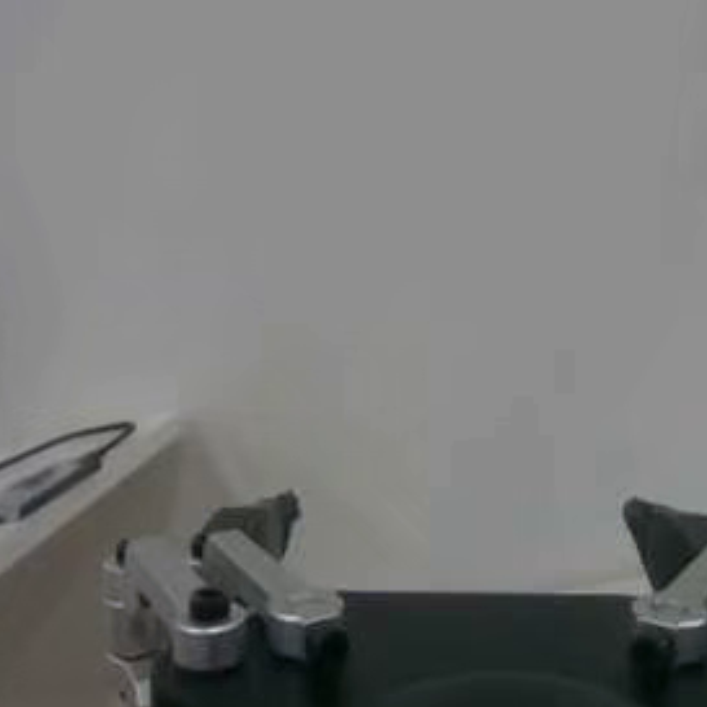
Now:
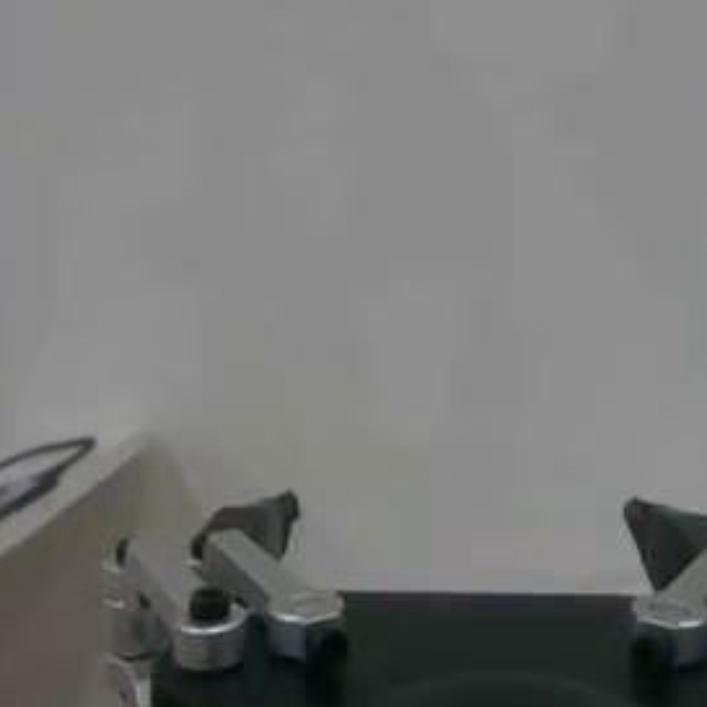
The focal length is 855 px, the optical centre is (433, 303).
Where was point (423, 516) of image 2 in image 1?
[455, 503]
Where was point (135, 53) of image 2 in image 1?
[175, 39]
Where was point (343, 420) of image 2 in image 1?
[377, 407]
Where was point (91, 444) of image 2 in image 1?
[131, 428]
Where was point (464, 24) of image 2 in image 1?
[504, 13]
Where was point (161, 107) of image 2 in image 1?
[200, 93]
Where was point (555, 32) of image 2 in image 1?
[595, 21]
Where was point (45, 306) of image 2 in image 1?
[83, 290]
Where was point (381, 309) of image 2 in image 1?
[417, 297]
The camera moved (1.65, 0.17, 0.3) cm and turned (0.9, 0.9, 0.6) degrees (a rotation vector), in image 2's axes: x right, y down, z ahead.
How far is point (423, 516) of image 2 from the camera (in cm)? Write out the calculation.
Same point in image 1: (455, 503)
Lens distortion: small
With the camera's turn undone = (455, 503) rotated by (-0.9, -0.9, -0.6) degrees = (444, 517)
Disparity in x = 444 - 423 = 21 px
Pixels from centre = 444 - 433 = 11 px
Depth = (focal length * move right - pixels from centre * move ahead) / disparity = (855 * 1.65 - 11 * 0.3) / 21 = (1410.75 - 3.3) / 21 = 1407.45 / 21 = 67.0 cm
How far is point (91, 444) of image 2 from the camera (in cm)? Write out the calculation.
Same point in image 1: (131, 428)
Lens distortion: small
With the camera's turn undone = (131, 428) rotated by (-0.9, -0.9, -0.6) degrees = (116, 446)
Disparity in x = 116 - 91 = 25 px
Pixels from centre = 116 - 433 = -317 px
Depth = (focal length * move right - pixels from centre * move ahead) / disparity = (855 * 1.65 - (-317) * 0.3) / 25 = (1410.75 - (-95.1)) / 25 = 1505.85 / 25 = 60.2 cm
